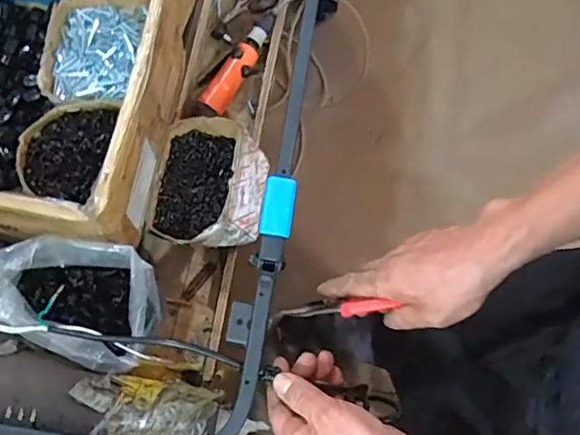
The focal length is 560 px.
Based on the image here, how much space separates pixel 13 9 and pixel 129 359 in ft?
1.810

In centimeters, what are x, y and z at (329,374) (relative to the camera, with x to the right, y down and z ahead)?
(3.7, 15.0, 52.5)

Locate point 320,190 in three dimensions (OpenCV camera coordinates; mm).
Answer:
(77, -68, 1469)

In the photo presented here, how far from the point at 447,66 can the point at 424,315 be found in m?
1.233

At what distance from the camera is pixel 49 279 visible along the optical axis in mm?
641

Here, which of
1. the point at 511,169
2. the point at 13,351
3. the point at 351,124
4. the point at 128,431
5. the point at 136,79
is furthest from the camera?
the point at 511,169

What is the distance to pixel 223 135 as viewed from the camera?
780mm

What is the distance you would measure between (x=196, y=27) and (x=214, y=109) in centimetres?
16.5

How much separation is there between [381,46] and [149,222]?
1.393 m

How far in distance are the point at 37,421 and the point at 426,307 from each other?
1.195 feet

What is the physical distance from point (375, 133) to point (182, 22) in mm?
924

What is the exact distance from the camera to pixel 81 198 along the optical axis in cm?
68.6

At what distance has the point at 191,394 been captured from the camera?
1.781 ft

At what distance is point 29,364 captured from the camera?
1.753ft

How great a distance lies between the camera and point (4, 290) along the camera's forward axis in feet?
1.835

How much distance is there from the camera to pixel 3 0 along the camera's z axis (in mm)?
791

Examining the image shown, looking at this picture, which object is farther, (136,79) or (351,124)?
(351,124)

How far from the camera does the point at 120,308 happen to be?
0.661m

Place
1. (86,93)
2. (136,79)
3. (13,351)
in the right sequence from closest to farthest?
(13,351)
(136,79)
(86,93)

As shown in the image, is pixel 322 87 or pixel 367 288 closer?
pixel 367 288

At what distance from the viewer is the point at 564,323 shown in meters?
0.498

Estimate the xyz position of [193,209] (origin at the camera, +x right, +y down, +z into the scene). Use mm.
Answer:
(-129, -10, 735)

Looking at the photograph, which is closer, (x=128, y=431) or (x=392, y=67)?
(x=128, y=431)
